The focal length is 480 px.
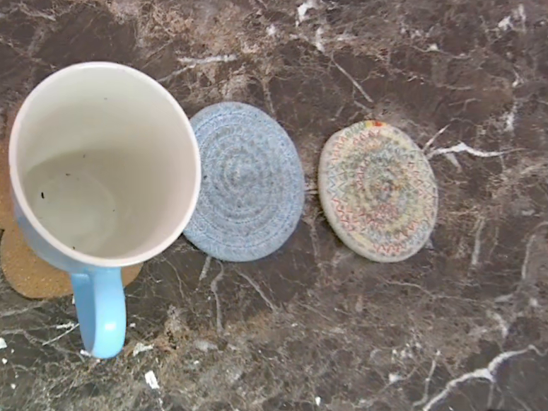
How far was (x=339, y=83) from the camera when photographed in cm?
41.6

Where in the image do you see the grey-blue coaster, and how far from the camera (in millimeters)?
(247,180), 345 millimeters

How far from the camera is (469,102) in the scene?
1.598 ft

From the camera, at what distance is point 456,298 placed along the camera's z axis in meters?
0.431

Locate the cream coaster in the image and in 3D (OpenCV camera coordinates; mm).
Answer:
(377,198), at (72, -4, 402)

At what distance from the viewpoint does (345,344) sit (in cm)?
36.8

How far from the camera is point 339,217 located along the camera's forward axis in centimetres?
37.9

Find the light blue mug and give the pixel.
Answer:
(104, 161)

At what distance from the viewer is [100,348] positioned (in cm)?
18.9

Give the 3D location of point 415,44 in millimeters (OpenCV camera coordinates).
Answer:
(112, -127, 469)

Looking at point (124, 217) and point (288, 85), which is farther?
point (288, 85)

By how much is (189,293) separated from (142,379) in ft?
0.199

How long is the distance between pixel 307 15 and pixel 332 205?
0.149 metres

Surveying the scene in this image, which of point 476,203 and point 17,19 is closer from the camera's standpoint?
point 17,19

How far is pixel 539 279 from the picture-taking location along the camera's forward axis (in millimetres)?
483

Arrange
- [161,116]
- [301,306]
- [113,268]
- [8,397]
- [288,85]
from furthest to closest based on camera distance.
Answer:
1. [288,85]
2. [301,306]
3. [8,397]
4. [161,116]
5. [113,268]

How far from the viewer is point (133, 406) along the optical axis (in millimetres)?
277

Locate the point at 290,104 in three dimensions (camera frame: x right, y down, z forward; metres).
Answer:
(0.009, -0.072, 0.388)

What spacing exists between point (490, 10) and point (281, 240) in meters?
0.319

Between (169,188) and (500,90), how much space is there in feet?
1.260
